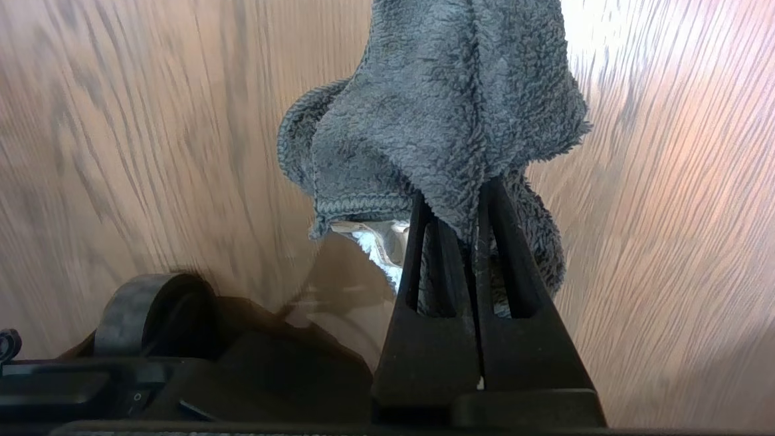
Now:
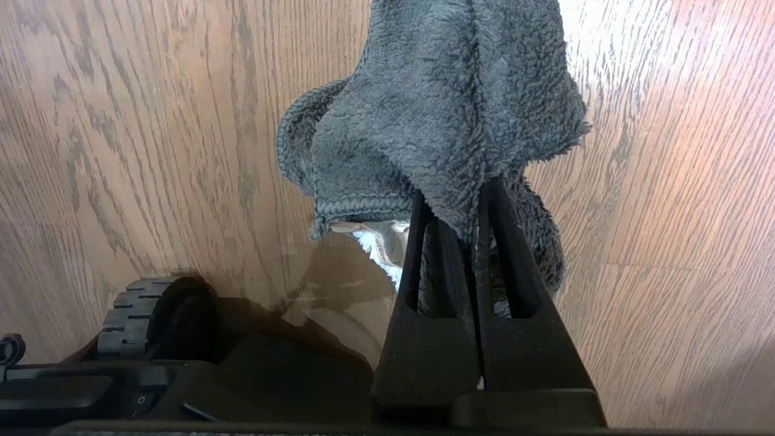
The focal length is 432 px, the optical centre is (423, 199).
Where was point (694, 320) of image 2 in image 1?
[700, 296]
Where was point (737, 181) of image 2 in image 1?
[747, 147]
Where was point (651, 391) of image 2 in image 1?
[654, 372]
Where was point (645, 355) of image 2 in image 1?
[649, 333]
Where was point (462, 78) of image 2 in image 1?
moved
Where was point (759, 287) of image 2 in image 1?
[768, 262]
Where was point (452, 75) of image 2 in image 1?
moved
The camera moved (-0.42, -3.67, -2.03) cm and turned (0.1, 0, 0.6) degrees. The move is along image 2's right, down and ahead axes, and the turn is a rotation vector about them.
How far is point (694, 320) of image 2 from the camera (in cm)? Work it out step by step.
Same point in image 1: (700, 296)
Lens distortion: small
With the camera's turn undone = (700, 296) rotated by (-0.1, 0, -0.6) degrees = (701, 294)
Shift in y = 294 − 320 = -26 px
Pixels from centre = 294 − 199 = 95 px
Depth = (focal length × move down − pixels from centre × move ahead) / shift = (432 × (-3.67) − 95 × (-2.03)) / (-26) = (-1585.44 − (-192.85)) / (-26) = -1392.59 / (-26) = 53.6 cm
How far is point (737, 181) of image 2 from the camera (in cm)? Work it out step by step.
Same point in image 1: (747, 147)
Lens distortion: small
With the camera's turn undone = (747, 147) rotated by (-0.1, 0, -0.6) degrees = (746, 144)
Shift in y = 144 − 181 = -37 px
Pixels from centre = 144 − 199 = -55 px
Depth = (focal length × move down − pixels from centre × move ahead) / shift = (432 × (-3.67) − (-55) × (-2.03)) / (-37) = (-1585.44 − 111.65) / (-37) = -1697.09 / (-37) = 45.9 cm
